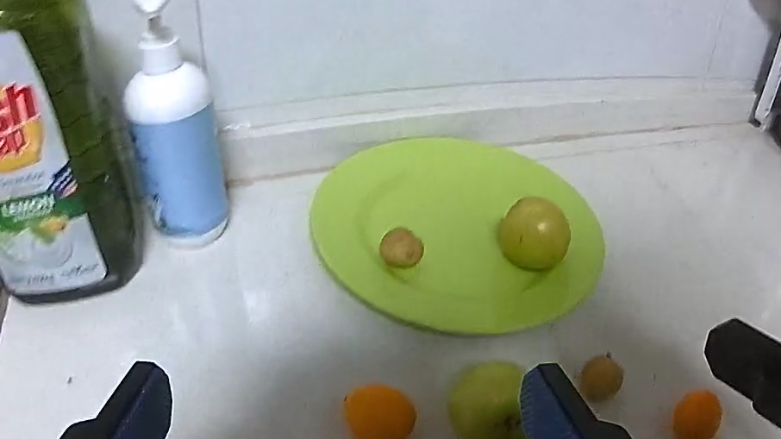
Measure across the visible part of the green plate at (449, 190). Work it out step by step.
Physical span ≈ 22.0 cm
Edge pixels: (313, 203), (601, 269)
Span in the image = √((601 − 313)² + (269 − 203)²) = 295 px
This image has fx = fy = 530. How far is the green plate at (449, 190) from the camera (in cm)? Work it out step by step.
Depth = focal length × physical span / span in the image = 530 × 22.0 / 295 = 39.5 cm
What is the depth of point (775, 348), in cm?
10.1
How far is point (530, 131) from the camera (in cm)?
50.5
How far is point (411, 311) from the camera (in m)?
0.323
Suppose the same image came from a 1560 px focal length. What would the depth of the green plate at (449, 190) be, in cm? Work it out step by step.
Depth = focal length × physical span / span in the image = 1560 × 22.0 / 295 = 116.3 cm
